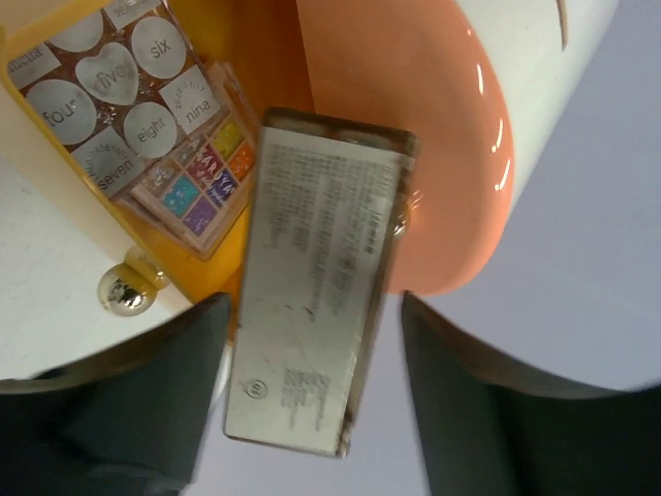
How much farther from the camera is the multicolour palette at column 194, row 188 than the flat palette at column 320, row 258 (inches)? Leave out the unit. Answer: 2.6
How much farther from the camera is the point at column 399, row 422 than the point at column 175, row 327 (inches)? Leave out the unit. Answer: 14.9
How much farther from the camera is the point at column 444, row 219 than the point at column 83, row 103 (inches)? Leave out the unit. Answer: 1.6
